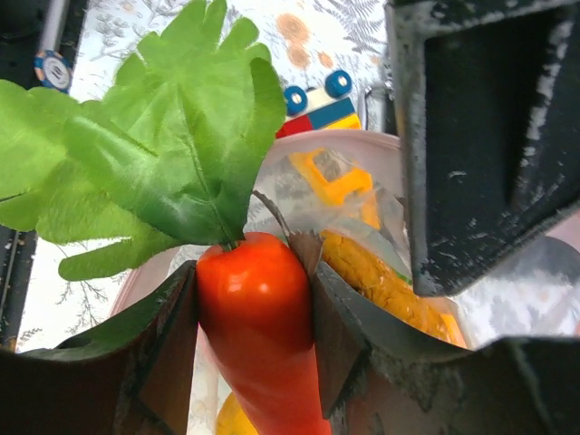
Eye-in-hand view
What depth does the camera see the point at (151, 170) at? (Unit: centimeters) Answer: 11.3cm
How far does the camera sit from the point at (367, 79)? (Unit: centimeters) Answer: 51.4cm
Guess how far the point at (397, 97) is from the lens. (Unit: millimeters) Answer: 78mm
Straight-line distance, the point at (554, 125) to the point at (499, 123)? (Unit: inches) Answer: 0.4in
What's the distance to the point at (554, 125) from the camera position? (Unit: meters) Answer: 0.083m
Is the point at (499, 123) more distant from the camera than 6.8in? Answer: no
